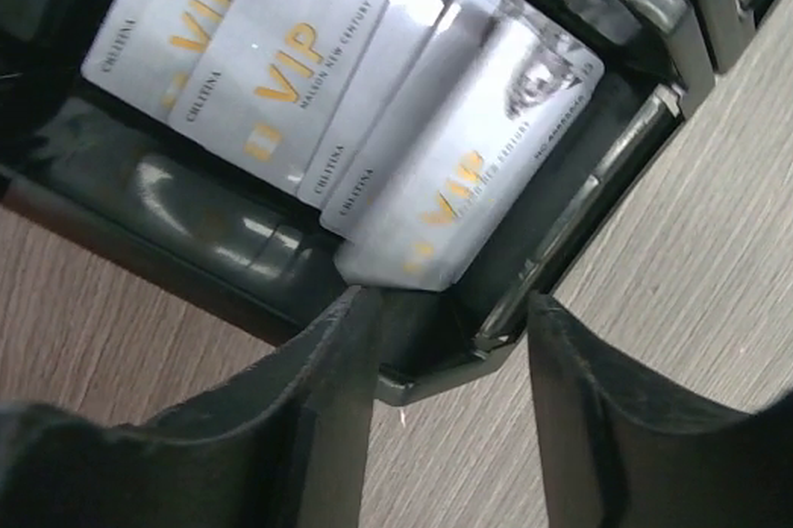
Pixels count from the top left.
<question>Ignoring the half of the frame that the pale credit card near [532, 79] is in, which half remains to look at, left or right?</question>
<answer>Left</answer>
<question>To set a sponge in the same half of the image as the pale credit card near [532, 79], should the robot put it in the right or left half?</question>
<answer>Right</answer>
